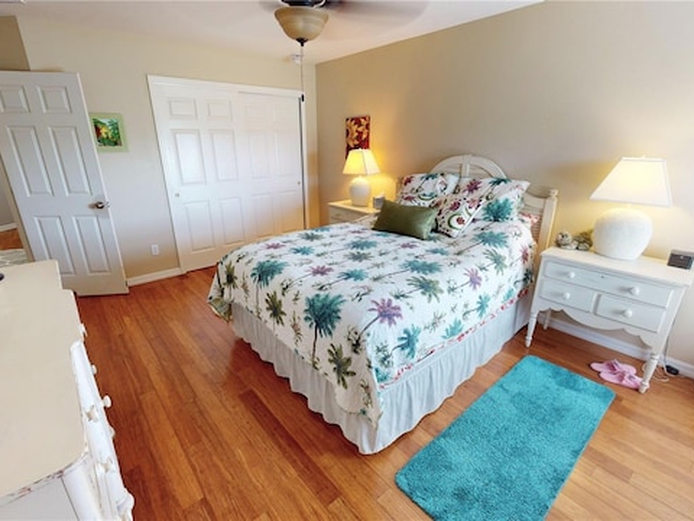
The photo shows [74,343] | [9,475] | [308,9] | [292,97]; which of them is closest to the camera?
[9,475]

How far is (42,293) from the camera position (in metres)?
1.37

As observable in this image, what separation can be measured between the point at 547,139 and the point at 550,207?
50cm

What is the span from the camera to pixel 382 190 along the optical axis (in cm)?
386

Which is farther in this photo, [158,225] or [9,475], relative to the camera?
[158,225]

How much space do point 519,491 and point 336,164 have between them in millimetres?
3730

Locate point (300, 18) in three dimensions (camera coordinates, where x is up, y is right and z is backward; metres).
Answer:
(1.33, -0.26, -1.91)

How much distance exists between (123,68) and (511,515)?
413 centimetres

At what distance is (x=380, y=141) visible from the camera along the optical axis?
12.2 feet

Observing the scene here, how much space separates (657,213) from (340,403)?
228 centimetres

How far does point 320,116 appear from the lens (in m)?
4.37

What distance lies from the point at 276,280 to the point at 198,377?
908 millimetres

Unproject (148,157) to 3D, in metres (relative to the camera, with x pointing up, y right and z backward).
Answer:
(1.00, -1.94, -3.35)

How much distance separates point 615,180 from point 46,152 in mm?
4136

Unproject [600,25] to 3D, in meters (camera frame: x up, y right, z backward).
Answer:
(1.48, 1.60, -2.21)

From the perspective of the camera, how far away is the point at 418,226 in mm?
2519

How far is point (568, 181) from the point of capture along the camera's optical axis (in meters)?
2.53

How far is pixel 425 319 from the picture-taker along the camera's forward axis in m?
1.65

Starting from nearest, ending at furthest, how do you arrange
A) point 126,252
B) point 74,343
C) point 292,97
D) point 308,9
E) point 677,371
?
1. point 74,343
2. point 308,9
3. point 677,371
4. point 126,252
5. point 292,97

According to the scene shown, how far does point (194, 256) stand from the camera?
3.92m

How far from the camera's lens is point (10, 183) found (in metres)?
2.80

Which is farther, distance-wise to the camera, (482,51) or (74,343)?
(482,51)

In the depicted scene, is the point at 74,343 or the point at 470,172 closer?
the point at 74,343
